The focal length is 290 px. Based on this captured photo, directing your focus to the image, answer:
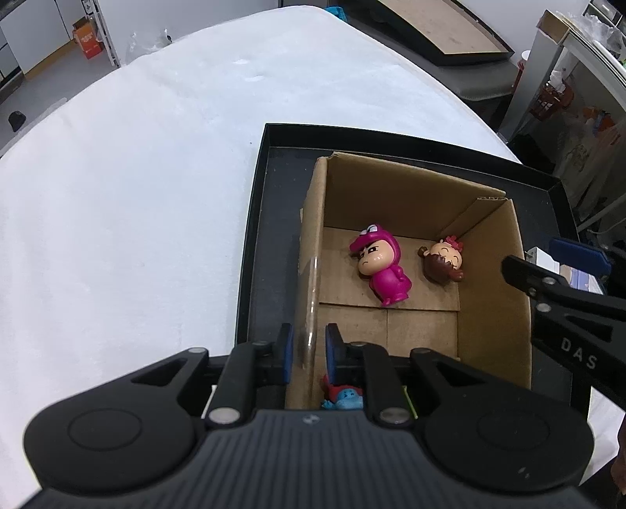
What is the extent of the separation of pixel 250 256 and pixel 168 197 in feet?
0.404

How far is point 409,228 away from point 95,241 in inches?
12.70

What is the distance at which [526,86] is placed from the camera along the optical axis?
0.342m

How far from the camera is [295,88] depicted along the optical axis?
35.4cm

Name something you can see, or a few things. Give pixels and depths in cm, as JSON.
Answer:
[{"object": "white table", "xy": [136, 176], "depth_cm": 28.7}, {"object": "shallow black tray", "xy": [254, 235], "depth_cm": 25.5}, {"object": "open cardboard box", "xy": [415, 187], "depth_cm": 19.4}, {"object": "pink-suited figurine", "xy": [381, 266], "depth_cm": 22.3}, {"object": "brown-haired girl figurine", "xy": [442, 262], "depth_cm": 23.1}]

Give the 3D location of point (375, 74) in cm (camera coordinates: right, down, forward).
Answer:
(10.1, -29.0, 37.7)

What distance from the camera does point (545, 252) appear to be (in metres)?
0.290

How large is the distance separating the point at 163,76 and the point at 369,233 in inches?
16.67

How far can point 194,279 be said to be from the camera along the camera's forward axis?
0.250 m

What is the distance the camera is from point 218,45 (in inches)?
15.60

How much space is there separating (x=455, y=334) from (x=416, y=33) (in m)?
0.551

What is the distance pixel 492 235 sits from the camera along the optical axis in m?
0.205

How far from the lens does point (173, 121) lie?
32.1 centimetres

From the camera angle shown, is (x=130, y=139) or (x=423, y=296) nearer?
(x=423, y=296)

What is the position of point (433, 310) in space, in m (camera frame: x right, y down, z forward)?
(0.112, 0.045, 0.246)

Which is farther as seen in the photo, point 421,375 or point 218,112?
point 218,112

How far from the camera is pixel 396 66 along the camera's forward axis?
38.8 cm

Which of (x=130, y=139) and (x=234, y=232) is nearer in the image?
(x=234, y=232)
